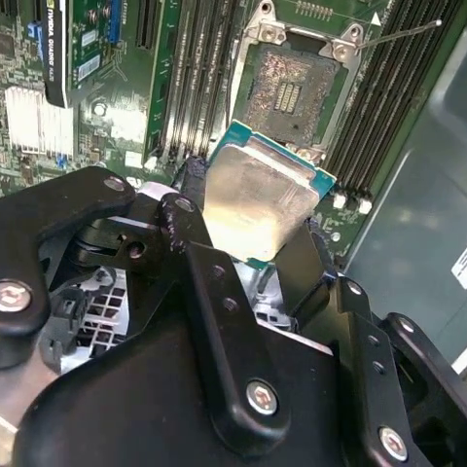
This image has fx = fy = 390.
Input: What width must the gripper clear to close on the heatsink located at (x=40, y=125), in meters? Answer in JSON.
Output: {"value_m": 0.044}
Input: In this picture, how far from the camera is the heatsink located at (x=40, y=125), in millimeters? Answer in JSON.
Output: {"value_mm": 261}
